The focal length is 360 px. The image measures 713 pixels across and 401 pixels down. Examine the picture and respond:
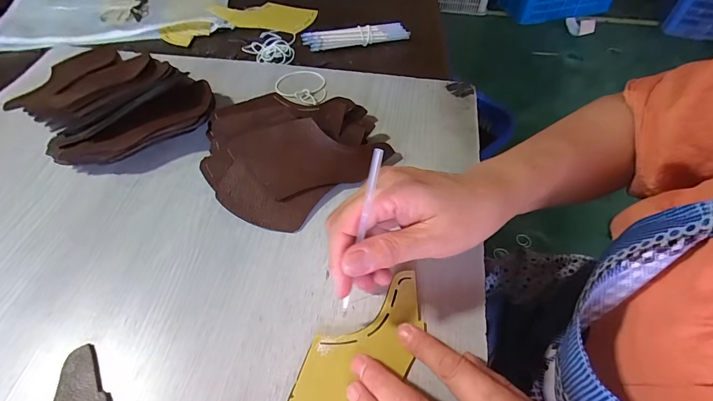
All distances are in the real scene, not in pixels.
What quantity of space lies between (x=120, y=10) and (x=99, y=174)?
0.357 metres

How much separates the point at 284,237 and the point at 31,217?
0.760 ft

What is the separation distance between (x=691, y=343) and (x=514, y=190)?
124 millimetres

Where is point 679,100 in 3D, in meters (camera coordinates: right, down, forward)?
(0.241, -0.075, 0.264)

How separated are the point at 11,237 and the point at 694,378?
495 millimetres

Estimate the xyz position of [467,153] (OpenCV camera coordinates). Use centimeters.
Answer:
(11.9, -5.0, 38.2)

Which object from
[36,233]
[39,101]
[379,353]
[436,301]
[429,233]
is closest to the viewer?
[429,233]

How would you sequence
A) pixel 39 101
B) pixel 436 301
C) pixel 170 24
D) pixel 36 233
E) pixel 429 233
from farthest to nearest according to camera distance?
pixel 170 24 > pixel 39 101 > pixel 36 233 > pixel 436 301 > pixel 429 233

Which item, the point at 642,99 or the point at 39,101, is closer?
the point at 642,99

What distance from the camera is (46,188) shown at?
34.8 centimetres

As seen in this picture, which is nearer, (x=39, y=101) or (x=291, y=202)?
(x=291, y=202)

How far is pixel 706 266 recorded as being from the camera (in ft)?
0.642

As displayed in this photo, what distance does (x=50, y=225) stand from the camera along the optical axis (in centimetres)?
32.1

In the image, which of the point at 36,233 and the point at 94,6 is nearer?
the point at 36,233

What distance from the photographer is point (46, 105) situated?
0.418m

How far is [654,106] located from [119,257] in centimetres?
46.6

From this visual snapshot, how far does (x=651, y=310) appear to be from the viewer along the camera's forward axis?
210 mm

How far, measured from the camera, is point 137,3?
1.879 feet

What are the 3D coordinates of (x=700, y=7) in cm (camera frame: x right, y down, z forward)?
(187.3, -104.7, 193.7)

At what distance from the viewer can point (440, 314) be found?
27.0 centimetres

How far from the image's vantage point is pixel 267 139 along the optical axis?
337 mm

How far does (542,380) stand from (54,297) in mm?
413

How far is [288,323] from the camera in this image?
0.266 meters
